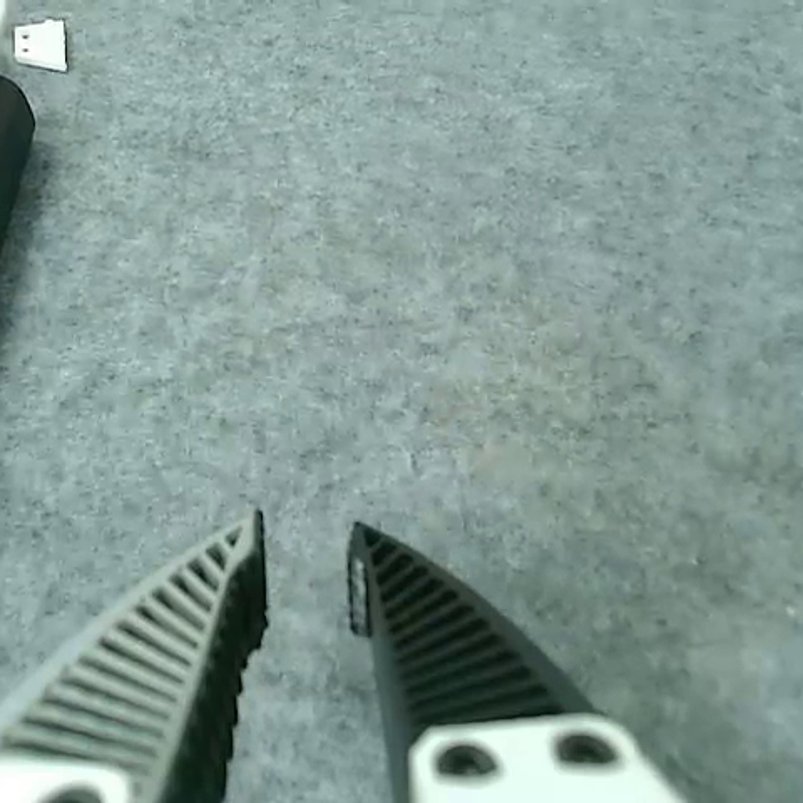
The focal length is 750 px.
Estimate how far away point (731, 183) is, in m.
0.265
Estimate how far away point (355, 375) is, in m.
0.225
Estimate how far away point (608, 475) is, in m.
0.211
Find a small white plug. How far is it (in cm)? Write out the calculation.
Pixel: (40, 46)
Endpoints: (14, 45), (66, 45)
Apparent span = 66 - 14 = 52 px
Real span ~ 2.0 cm
Depth = focal length * real span / apparent span = 750 * 2.0 / 52 = 28.8 cm
